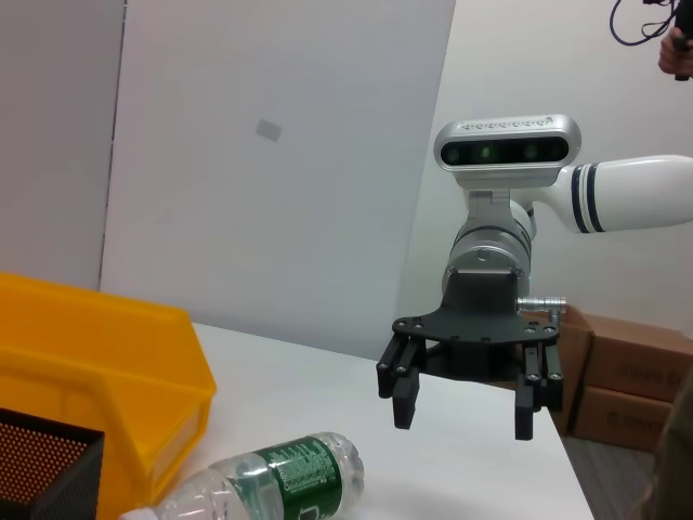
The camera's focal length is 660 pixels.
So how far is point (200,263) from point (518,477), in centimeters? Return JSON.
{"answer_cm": 48.4}
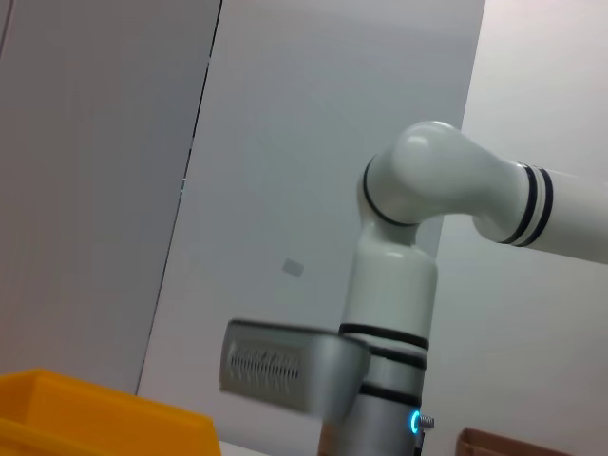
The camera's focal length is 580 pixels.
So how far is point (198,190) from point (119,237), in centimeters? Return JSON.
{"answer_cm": 17.9}
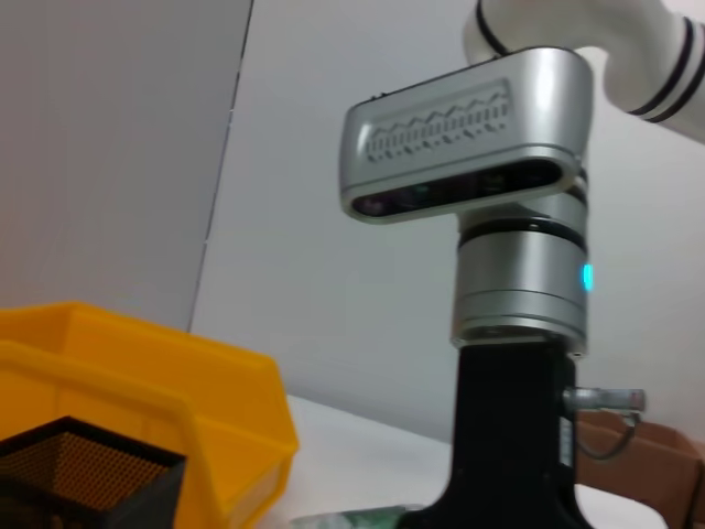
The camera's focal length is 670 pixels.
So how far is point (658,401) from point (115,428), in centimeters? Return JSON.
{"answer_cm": 260.4}
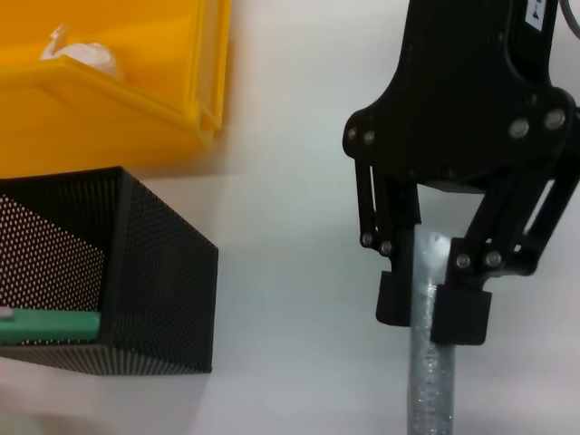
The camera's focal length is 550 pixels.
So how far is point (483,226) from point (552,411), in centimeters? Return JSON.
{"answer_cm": 12.5}
